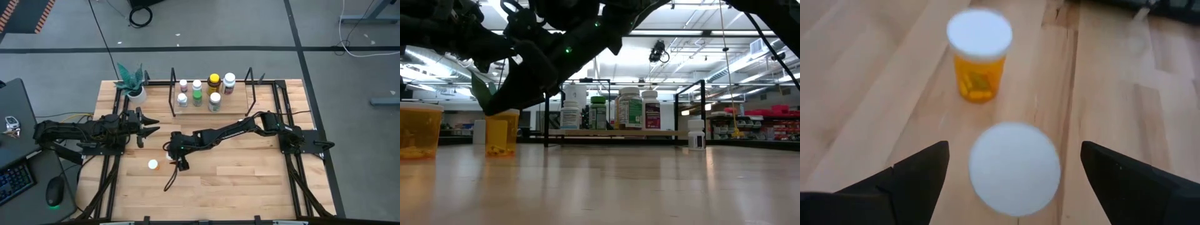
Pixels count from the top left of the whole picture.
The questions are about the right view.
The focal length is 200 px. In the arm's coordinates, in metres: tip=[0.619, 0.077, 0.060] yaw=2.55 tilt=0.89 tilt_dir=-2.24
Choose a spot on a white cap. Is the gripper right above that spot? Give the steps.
White cap: at (1014, 168)
Going straight down, the gripper lands at: (1017, 148)
Gap right in the picture: about -0.004 m
Gap up in the picture: about -0.014 m
Picture right, in the arm's axes = (cos(yaw), sin(yaw)) = (cos(2.55), sin(2.55)) = (-0.830, 0.558)
Picture up, in the arm's axes = (-sin(yaw), cos(yaw)) = (-0.558, -0.830)
Move = gap right * picture right + gap up * picture up = -0.004 * (-0.830, 0.558) + (-0.014) * (-0.558, -0.830) = (0.011, 0.009) m
New position = tip + move = (0.619, 0.077) + (0.011, 0.009) = (0.630, 0.086) m
Length of the move = sqrt(0.011^2 + 0.009^2) = 0.014 m
Lined up (within 0.02 m)? 0.014 < 0.02, so yes
